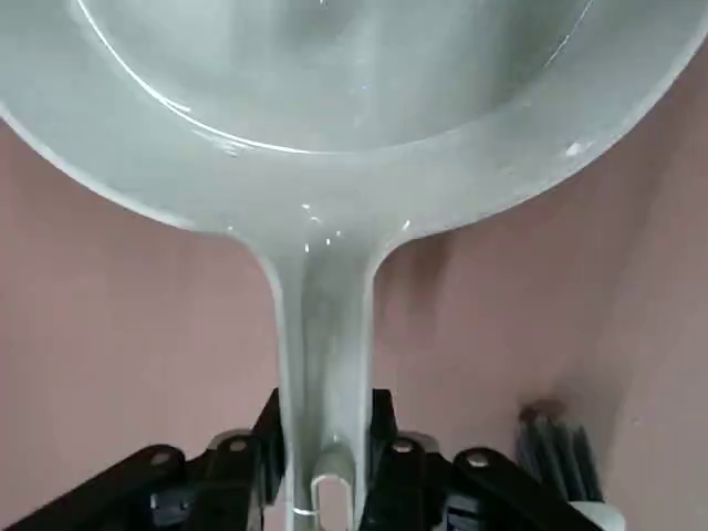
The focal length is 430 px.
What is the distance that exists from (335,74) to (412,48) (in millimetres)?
28

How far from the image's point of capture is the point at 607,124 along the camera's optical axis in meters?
0.113

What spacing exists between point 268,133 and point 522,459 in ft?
0.684

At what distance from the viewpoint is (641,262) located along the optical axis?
19.3cm

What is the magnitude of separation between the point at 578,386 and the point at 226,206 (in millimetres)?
199

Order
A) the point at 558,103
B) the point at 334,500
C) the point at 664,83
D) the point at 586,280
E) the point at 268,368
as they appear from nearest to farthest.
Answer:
the point at 664,83
the point at 558,103
the point at 586,280
the point at 268,368
the point at 334,500

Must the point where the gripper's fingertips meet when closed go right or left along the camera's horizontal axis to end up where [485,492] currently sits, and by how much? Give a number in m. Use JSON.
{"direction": "right", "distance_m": 0.036}

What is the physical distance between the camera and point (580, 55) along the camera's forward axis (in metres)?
0.131

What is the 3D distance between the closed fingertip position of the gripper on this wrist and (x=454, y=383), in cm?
9.5

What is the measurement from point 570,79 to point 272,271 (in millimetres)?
108

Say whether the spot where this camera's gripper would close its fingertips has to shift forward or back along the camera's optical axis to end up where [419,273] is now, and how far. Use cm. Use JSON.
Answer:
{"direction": "forward", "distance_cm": 4.8}

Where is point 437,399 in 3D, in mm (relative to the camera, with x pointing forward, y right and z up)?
(235, 45, -70)

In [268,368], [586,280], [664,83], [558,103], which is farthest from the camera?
[268,368]

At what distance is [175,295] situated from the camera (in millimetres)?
220

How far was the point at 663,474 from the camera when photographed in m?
0.244

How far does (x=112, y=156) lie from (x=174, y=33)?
2.05 inches

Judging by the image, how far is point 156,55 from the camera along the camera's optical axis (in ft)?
0.479

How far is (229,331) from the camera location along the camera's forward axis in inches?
8.88

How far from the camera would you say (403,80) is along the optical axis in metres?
0.148

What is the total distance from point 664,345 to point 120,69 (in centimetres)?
26.3

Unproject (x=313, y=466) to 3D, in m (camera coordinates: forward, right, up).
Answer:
(0.129, -0.013, -0.059)

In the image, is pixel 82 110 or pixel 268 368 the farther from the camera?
pixel 268 368

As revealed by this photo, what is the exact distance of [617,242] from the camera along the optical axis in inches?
7.47

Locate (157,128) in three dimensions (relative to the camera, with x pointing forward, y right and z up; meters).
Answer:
(0.143, -0.066, 0.048)

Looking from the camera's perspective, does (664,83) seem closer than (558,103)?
Yes

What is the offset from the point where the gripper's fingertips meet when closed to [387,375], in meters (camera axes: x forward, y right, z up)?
(0.074, 0.025, -0.005)

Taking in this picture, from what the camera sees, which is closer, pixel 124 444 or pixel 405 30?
pixel 405 30
